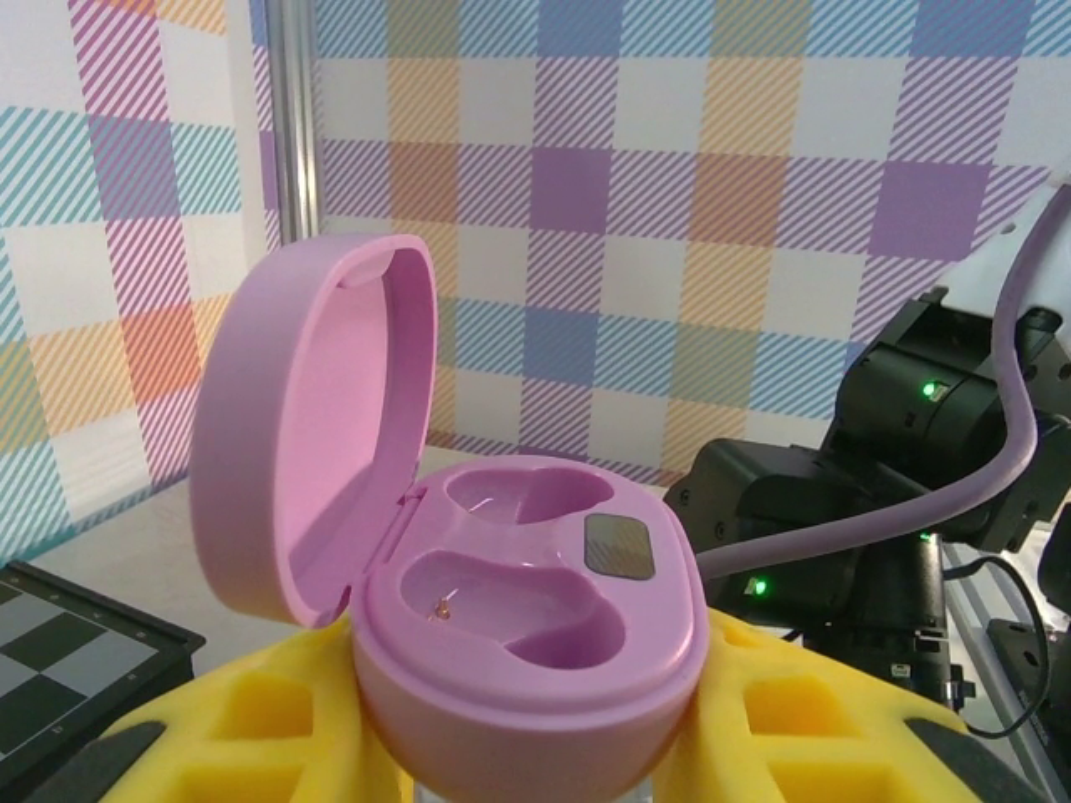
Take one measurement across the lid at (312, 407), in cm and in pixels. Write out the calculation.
Physical span ~ 3.9 cm
Edge pixels: (280, 619), (339, 237)
Apparent span = sqrt((339 - 280)**2 + (619 - 237)**2) = 387 px
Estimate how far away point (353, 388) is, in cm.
9.2
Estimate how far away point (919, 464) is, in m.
0.258
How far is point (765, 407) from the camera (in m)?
0.719
